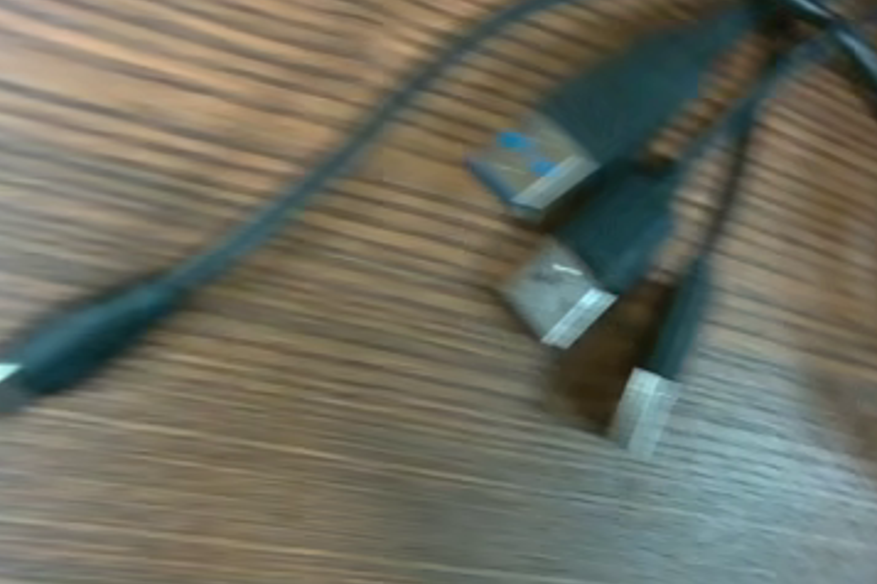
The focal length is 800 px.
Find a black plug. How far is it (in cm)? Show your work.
Position in the image: (595, 261)
Opposite edges: (531, 327), (675, 173)
Apparent size = sqrt((675 - 531)^2 + (327 - 173)^2) = 211 px
Real size ≈ 3.4 cm
Depth = focal length * real size / apparent size = 800 * 3.4 / 211 = 12.9 cm
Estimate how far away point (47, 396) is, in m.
0.104
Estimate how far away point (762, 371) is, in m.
0.143
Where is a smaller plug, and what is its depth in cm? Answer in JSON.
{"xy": [87, 334], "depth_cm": 9.9}
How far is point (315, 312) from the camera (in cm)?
11.5
